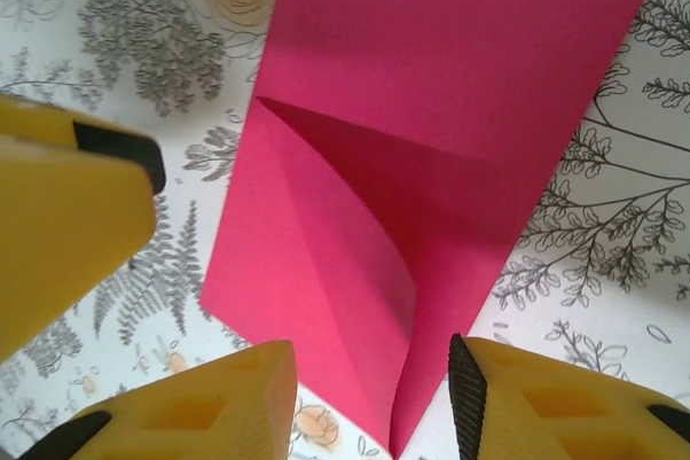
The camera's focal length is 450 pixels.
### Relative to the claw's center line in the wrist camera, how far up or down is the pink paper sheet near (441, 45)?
5.6 centimeters up

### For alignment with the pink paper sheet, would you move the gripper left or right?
Right

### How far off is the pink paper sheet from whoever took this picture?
Roughly 11.7 centimeters

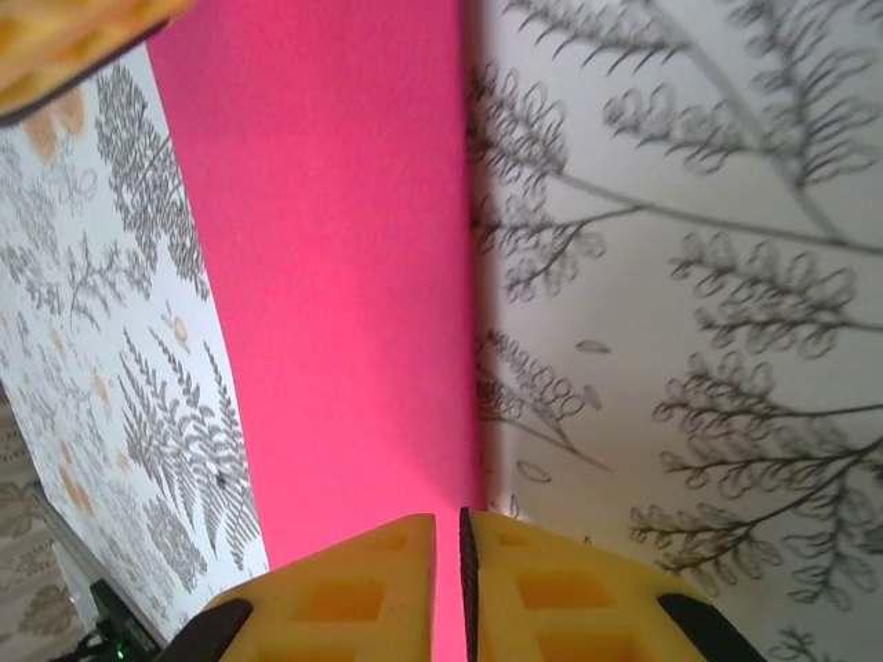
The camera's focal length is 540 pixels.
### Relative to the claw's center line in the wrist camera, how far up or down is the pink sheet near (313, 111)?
6.8 centimeters up

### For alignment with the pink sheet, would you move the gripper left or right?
Left

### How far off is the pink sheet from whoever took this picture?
Roughly 8.1 centimeters

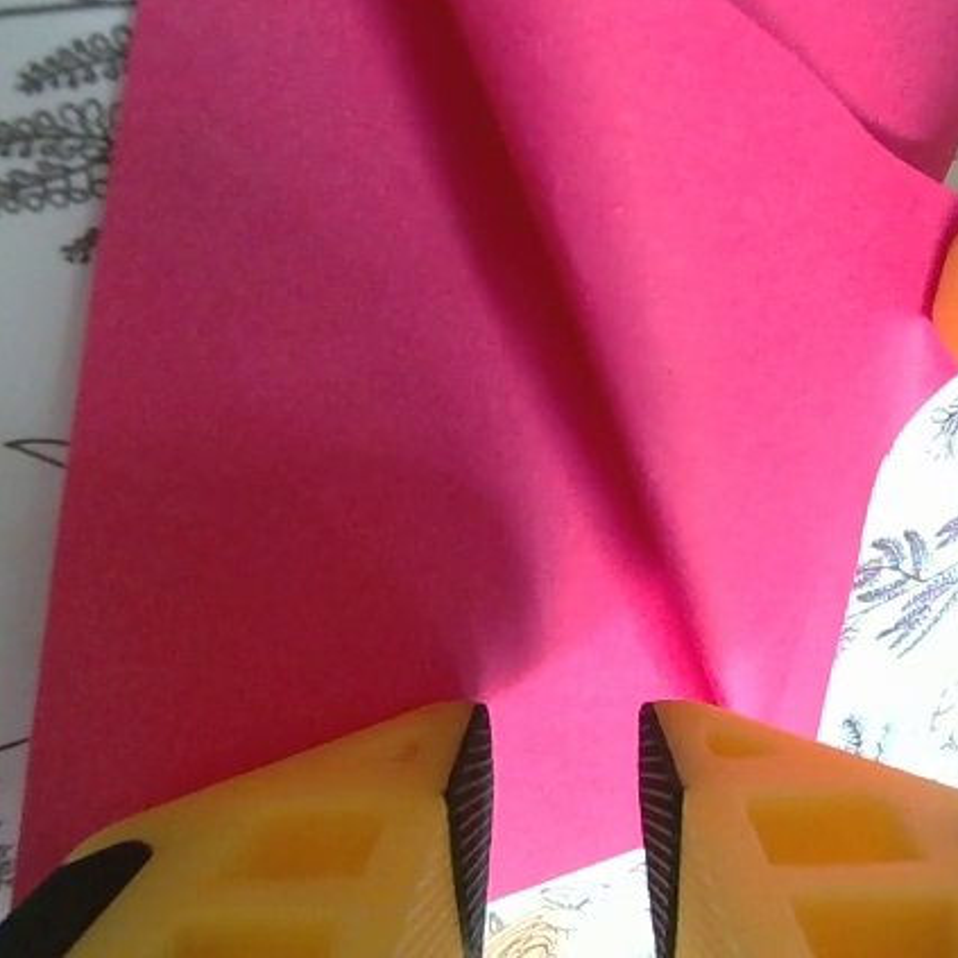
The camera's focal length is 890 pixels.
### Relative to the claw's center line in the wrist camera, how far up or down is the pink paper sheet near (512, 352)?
4.2 centimeters up

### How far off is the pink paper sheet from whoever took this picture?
Roughly 8.0 centimeters

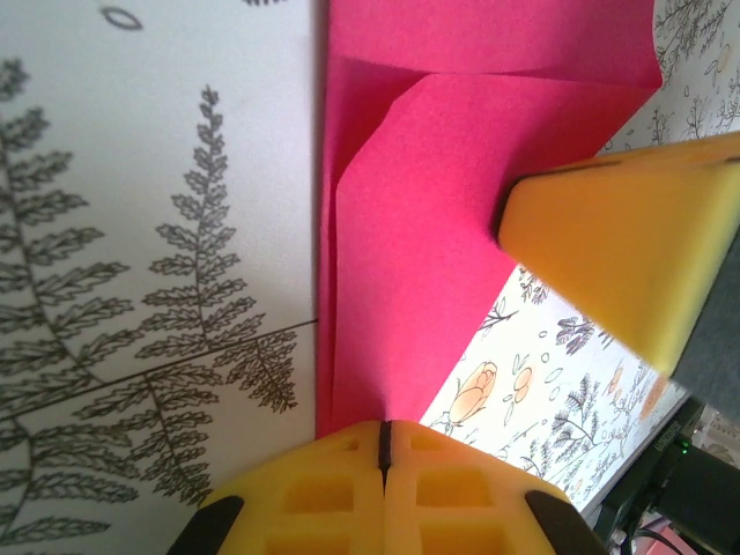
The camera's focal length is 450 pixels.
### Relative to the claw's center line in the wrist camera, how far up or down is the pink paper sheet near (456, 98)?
6.6 centimeters up

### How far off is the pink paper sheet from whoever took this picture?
Roughly 7.3 centimeters

